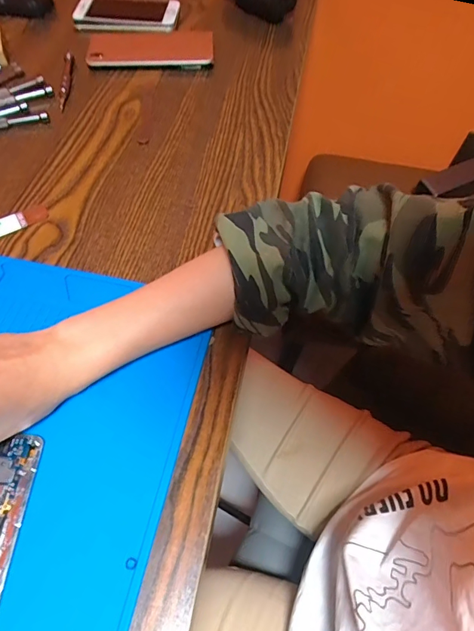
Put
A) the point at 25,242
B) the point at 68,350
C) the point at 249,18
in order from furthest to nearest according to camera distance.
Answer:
the point at 249,18
the point at 25,242
the point at 68,350

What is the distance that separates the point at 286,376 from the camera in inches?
22.77

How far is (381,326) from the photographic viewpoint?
1.051 ft

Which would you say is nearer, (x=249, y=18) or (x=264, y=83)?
(x=264, y=83)

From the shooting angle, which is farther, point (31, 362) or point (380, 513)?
point (380, 513)

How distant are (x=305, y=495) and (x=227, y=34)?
0.619m

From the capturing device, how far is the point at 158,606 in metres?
0.231

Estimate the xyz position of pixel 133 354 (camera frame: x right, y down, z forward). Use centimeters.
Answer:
(-7.1, 2.7, 28.2)

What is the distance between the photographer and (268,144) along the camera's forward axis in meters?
0.438

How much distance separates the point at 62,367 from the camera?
26.3 centimetres

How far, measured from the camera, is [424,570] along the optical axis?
1.103 ft

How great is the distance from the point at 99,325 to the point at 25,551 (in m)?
0.140

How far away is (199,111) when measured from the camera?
0.463 meters

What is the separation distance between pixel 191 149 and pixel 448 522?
410mm

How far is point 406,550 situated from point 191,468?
0.225m

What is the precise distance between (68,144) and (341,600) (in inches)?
20.18

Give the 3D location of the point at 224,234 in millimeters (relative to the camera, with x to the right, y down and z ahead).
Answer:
(-9, -60, 302)

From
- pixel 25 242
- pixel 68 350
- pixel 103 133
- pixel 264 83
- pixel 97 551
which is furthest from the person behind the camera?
pixel 264 83

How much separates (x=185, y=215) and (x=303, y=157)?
0.713 meters

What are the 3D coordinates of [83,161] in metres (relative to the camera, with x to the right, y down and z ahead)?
(-0.155, -0.155, 0.416)

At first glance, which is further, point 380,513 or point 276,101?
point 276,101

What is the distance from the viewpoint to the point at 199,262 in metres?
0.301

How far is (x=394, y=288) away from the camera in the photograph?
286 millimetres
